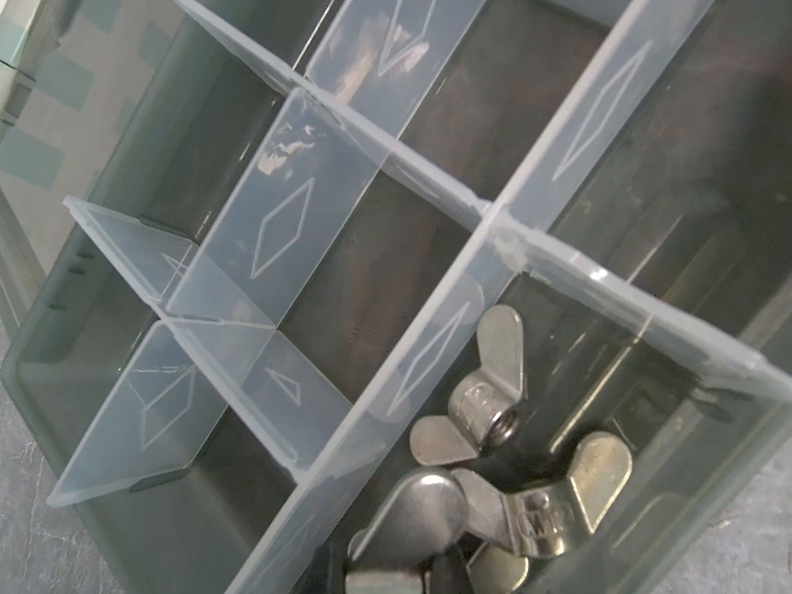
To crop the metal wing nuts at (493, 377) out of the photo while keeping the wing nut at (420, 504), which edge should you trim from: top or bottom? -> Top.
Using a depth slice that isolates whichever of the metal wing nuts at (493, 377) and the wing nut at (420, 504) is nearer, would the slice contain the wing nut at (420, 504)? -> Yes.
